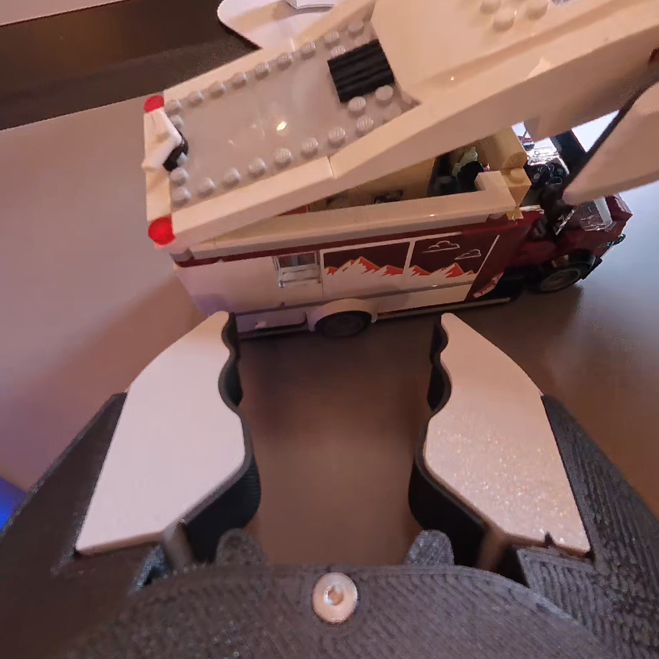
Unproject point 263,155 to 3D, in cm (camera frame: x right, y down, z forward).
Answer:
(-1.9, -5.1, 11.2)

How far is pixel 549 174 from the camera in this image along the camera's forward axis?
0.15 m

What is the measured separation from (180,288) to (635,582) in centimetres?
19.5

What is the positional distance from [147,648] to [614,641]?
59mm

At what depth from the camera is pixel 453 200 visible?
123 millimetres

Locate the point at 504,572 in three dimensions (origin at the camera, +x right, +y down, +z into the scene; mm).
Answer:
(29, 41, 61)

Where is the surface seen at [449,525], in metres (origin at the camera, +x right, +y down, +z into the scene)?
(0.022, 0.036, 0.068)

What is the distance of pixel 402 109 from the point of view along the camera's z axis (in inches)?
4.11

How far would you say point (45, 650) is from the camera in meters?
0.05

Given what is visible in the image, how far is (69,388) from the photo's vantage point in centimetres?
17.1

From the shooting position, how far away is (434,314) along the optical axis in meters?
0.18

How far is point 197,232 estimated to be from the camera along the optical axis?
0.11 metres

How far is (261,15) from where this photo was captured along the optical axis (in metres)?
0.30

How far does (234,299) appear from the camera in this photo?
0.14m

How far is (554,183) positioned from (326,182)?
10.5cm
